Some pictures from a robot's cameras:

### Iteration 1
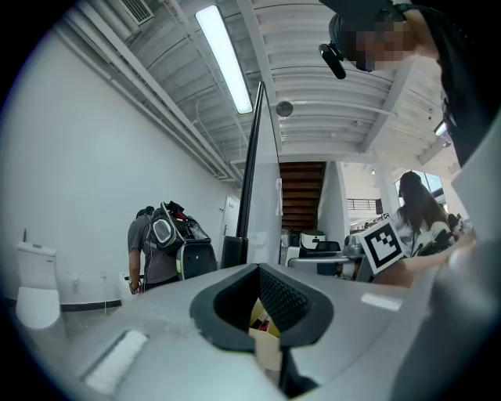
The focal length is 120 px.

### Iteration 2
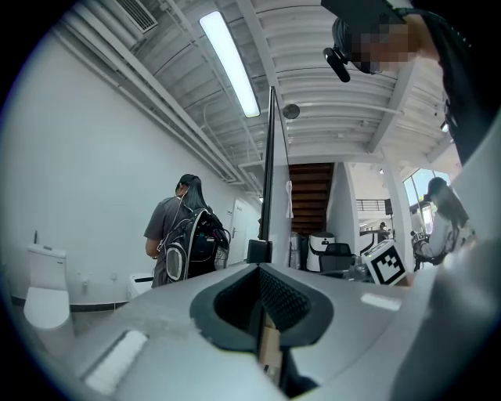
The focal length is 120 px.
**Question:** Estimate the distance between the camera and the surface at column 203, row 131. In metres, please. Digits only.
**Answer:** 1.94

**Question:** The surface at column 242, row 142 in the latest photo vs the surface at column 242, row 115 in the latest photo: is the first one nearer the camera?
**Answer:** no

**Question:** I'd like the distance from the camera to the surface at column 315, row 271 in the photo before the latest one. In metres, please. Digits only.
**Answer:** 0.16

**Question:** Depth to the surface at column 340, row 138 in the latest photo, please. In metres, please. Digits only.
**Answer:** 1.68

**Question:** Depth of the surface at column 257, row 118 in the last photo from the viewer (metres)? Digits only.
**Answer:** 1.67

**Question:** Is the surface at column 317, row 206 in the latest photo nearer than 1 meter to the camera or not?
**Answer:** no

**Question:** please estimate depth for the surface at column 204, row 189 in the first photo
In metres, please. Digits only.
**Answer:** 2.65

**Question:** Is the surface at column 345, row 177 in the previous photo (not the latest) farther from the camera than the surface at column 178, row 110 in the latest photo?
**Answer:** yes

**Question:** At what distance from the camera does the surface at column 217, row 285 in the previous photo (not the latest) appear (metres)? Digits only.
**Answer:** 0.07

